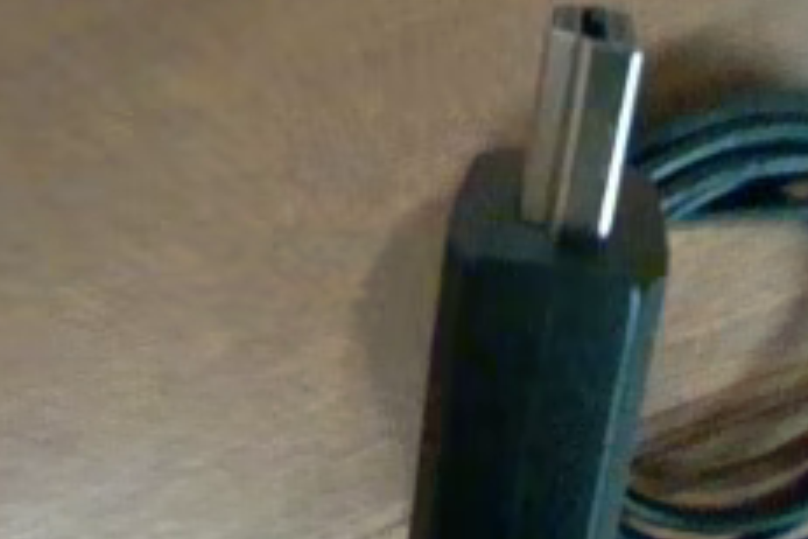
How long is the silver plug physically? Use mm.
roughly 13 mm
Say the depth of the silver plug. Use mm.
roughly 65 mm
